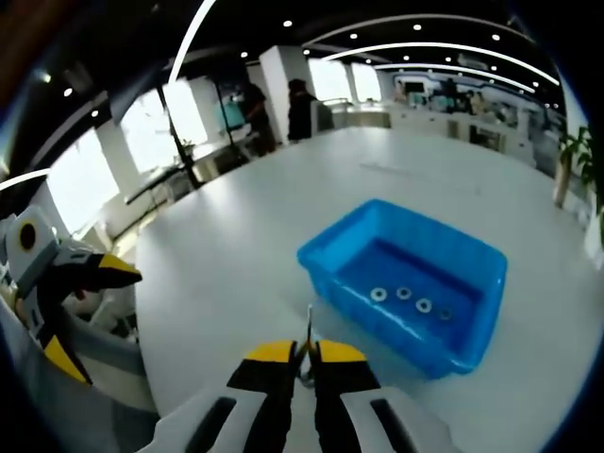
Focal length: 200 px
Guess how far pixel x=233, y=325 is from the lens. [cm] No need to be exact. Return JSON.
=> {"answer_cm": 19}
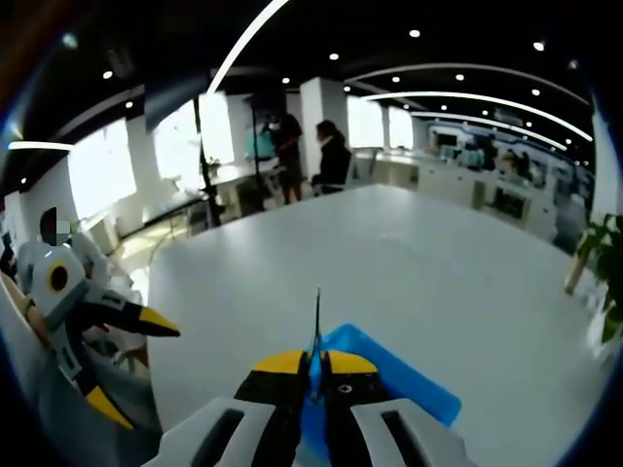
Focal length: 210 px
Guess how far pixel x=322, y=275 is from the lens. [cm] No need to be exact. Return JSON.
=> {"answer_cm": 41}
